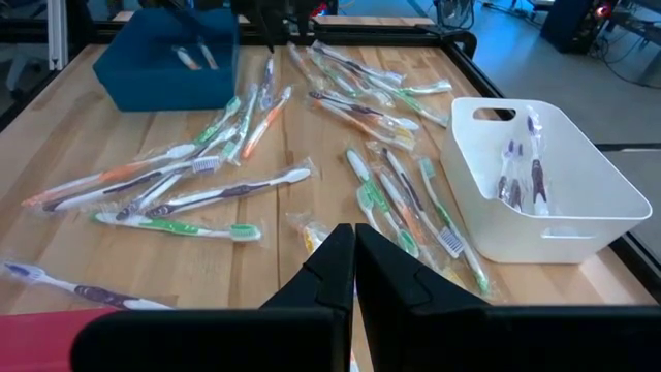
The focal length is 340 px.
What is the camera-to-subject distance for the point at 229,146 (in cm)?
42.6

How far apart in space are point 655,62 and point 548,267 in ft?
11.101

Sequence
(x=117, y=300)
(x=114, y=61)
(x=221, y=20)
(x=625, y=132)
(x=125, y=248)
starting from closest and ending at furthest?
(x=117, y=300) < (x=125, y=248) < (x=114, y=61) < (x=221, y=20) < (x=625, y=132)

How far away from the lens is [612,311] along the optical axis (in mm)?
36

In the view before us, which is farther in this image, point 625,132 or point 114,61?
point 625,132

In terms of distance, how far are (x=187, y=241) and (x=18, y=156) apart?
0.267 meters

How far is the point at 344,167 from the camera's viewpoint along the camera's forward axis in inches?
16.84

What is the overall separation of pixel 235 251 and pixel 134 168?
0.167m

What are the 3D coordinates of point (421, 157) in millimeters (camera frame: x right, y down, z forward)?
(126, -36, 447)

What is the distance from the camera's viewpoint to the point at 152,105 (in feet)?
1.606

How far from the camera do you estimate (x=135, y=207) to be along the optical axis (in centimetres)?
35.1

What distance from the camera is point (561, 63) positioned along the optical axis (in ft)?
8.924

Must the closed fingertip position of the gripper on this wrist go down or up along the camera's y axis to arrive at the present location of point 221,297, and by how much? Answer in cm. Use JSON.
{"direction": "down", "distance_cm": 8.1}

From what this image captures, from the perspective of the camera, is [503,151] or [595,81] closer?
[503,151]

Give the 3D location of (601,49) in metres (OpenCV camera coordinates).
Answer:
(2.326, -1.145, 2.812)

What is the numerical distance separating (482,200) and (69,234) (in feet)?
1.337

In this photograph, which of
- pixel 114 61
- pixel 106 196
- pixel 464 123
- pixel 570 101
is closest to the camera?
pixel 106 196

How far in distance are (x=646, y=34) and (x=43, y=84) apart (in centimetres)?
371.0

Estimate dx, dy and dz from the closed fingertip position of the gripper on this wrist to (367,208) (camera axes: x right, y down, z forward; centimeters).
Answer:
(3.3, 0.8, 26.3)

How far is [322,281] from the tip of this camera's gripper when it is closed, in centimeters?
4.3

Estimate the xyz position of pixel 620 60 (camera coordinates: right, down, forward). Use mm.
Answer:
(2395, -1011, 2712)

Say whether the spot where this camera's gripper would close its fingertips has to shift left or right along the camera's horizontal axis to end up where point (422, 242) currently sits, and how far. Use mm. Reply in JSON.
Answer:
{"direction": "right", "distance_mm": 87}

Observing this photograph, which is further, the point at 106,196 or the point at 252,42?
the point at 252,42

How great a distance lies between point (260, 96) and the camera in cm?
53.2

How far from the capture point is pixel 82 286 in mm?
292

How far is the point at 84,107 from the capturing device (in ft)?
1.614
